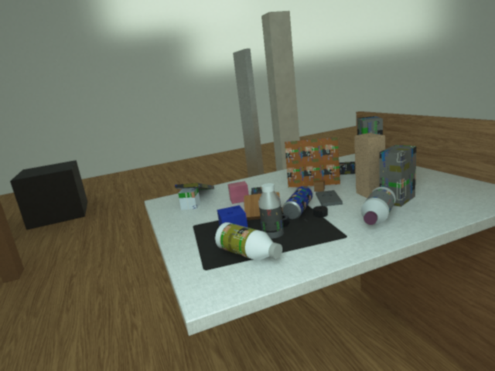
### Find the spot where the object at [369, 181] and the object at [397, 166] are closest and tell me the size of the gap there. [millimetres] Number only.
14

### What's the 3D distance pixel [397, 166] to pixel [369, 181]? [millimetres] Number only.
103

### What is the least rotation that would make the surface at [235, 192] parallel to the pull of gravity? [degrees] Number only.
1

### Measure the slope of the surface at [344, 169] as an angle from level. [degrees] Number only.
90

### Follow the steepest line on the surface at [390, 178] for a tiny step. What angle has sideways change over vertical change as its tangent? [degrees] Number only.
0

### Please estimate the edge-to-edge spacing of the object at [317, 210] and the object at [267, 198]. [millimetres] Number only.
112

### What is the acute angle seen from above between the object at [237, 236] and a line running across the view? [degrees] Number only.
42

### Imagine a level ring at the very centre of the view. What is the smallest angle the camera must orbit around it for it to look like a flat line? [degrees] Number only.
17

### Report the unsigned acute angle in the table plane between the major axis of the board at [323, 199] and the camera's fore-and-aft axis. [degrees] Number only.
3

